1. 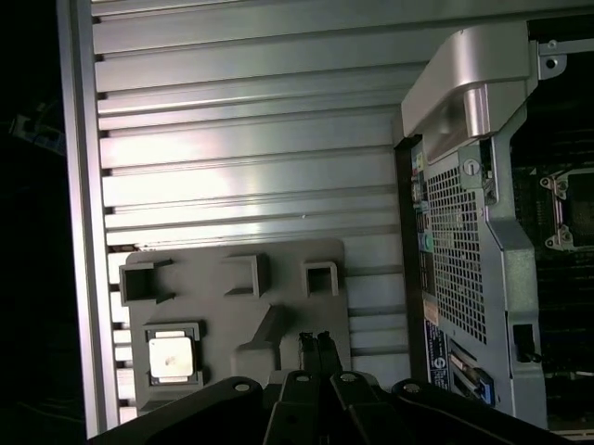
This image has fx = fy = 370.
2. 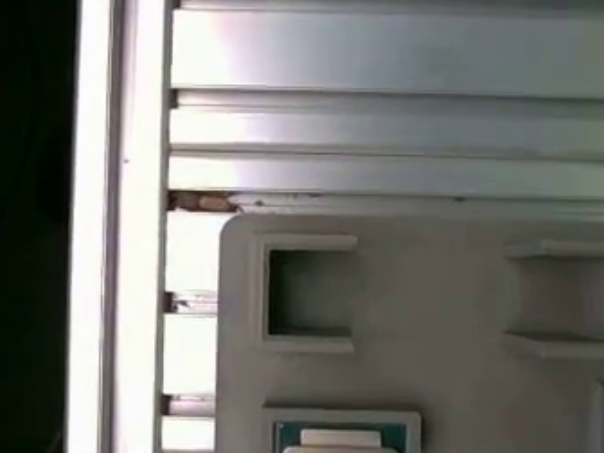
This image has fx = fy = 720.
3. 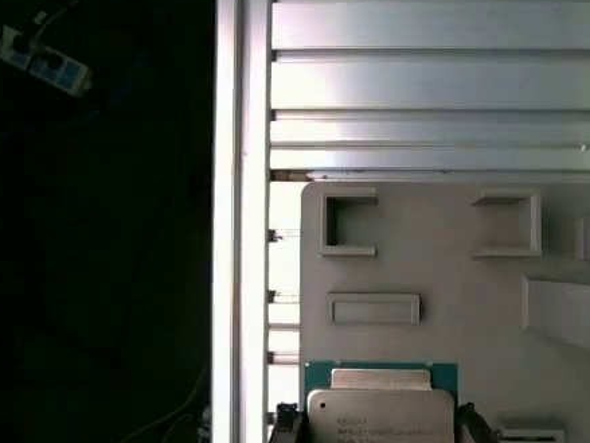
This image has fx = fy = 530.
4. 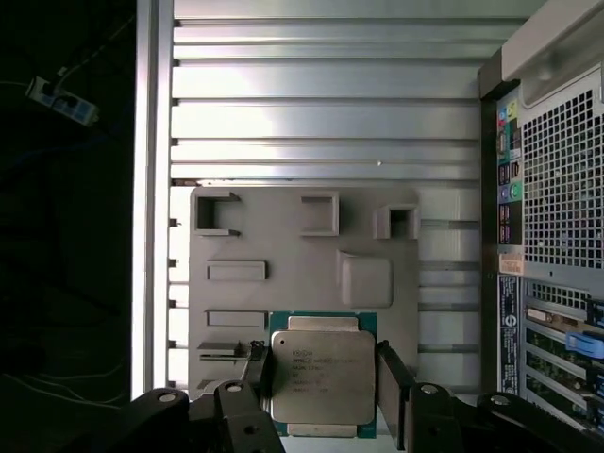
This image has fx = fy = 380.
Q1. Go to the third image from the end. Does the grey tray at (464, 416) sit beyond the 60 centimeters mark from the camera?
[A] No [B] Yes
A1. [A] No

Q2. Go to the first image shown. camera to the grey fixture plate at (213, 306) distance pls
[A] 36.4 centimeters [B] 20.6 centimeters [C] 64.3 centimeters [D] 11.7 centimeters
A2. [A] 36.4 centimeters

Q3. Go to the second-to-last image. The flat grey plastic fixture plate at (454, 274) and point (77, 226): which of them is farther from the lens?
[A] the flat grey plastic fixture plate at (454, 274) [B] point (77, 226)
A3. [B] point (77, 226)

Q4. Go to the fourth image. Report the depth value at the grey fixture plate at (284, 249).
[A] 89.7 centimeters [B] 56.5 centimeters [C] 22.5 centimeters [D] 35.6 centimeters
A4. [D] 35.6 centimeters

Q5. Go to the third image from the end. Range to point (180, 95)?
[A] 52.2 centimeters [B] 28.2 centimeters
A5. [B] 28.2 centimeters

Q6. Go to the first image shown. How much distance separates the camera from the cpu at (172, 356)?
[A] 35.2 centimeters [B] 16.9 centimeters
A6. [A] 35.2 centimeters

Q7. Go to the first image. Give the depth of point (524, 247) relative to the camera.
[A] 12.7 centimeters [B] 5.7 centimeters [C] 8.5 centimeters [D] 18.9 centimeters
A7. [D] 18.9 centimeters

